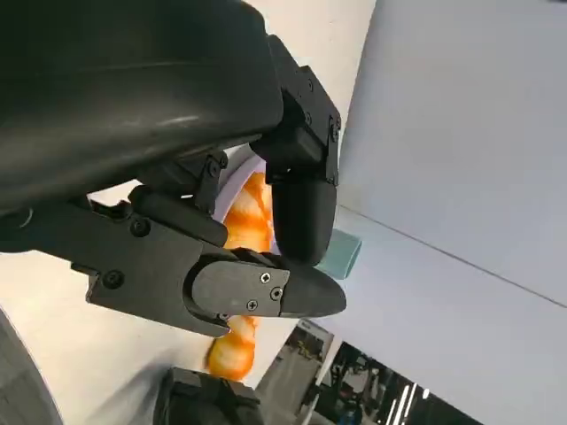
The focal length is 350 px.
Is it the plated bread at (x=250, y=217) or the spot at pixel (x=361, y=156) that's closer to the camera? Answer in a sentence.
I'd say the plated bread at (x=250, y=217).
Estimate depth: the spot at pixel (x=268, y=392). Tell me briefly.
Roughly 272 cm from the viewpoint.
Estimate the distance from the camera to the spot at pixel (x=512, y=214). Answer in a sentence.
The camera is 48 cm from the spot at pixel (x=512, y=214).
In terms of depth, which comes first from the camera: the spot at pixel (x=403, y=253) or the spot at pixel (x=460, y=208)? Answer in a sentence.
It looks like the spot at pixel (x=460, y=208) is nearer.
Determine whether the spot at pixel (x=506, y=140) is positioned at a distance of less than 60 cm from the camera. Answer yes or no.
Yes.
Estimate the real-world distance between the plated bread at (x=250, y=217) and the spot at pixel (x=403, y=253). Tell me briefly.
Close to 38 cm.
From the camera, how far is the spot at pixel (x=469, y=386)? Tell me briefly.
64 cm.
